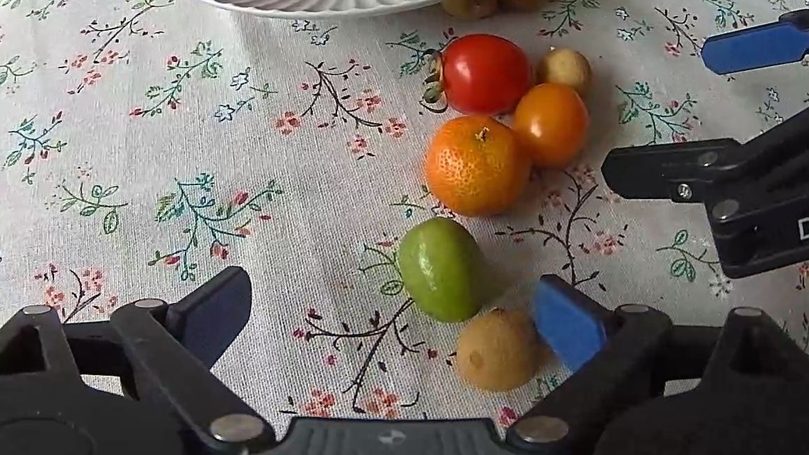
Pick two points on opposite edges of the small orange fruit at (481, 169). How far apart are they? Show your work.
Physical size: about 3.5 cm
Edge pixels: (431, 141), (520, 191)
Size in the image = sqrt((520 - 431)^2 + (191 - 141)^2) = 102 px
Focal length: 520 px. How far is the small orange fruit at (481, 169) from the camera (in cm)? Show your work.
Distance from the camera = focal length * physical size / size in the image = 520 * 3.5 / 102 = 17.8 cm
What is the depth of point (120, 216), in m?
0.184
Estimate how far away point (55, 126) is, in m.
0.212
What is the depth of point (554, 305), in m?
0.121
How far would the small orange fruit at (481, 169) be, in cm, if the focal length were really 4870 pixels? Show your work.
Distance from the camera = focal length * physical size / size in the image = 4870 * 3.5 / 102 = 167.1 cm
